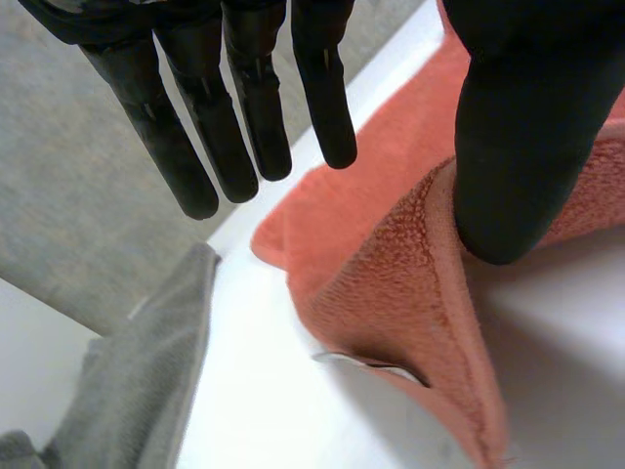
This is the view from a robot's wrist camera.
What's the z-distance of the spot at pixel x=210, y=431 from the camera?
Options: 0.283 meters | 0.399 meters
0.283 meters
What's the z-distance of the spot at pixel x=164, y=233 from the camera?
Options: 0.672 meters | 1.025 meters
0.672 meters
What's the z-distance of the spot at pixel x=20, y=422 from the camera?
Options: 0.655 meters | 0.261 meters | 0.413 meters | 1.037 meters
0.413 meters
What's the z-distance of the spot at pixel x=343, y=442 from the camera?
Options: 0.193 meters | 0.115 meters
0.193 meters
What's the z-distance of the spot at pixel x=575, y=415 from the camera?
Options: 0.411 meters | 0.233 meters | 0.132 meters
0.132 meters
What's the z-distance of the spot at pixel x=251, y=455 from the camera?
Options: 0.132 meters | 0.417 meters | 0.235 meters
0.235 meters
